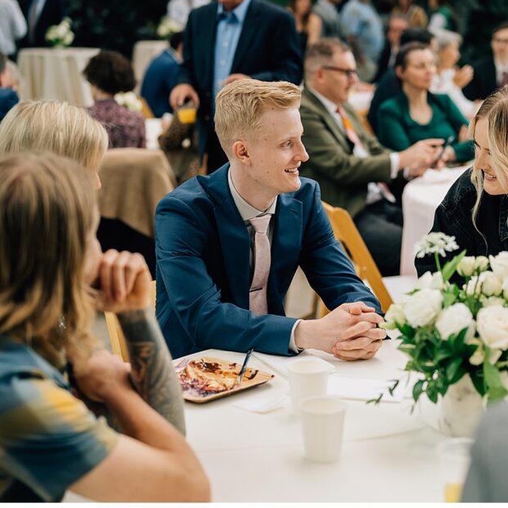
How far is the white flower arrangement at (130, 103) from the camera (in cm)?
540.2
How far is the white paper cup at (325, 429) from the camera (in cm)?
153.5
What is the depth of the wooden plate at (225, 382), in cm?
190.5
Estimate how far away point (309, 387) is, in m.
1.737
